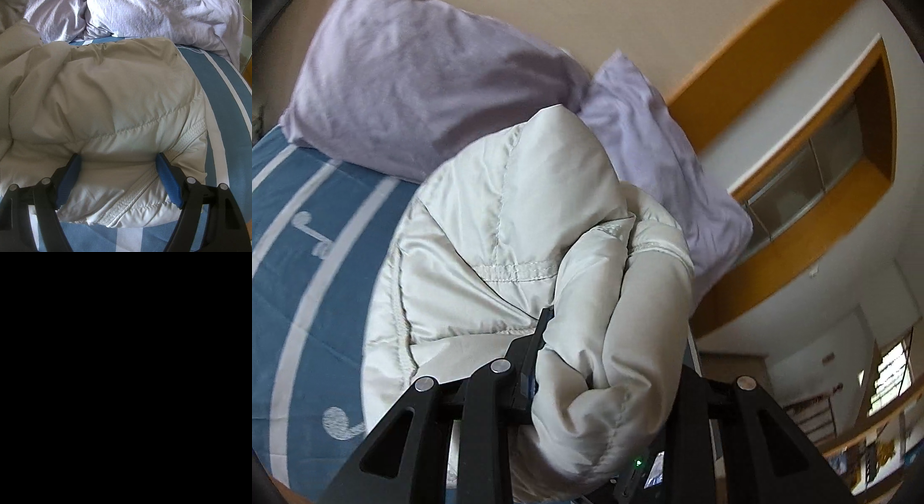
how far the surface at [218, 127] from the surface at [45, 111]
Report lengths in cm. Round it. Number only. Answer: 25
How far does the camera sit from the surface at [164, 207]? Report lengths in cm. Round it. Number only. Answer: 9
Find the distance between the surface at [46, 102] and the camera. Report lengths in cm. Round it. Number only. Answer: 10
